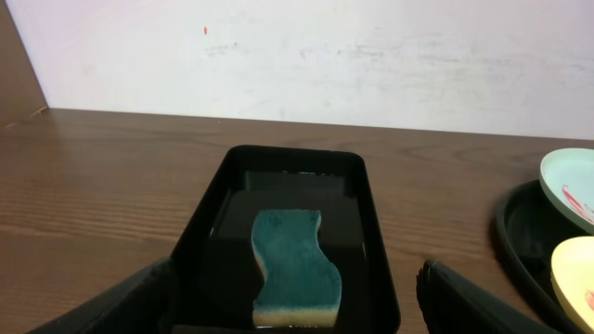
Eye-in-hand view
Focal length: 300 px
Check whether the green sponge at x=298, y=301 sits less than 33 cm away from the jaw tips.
yes
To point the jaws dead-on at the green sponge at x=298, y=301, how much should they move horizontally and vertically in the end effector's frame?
left: 0.1 cm, down: 12.9 cm
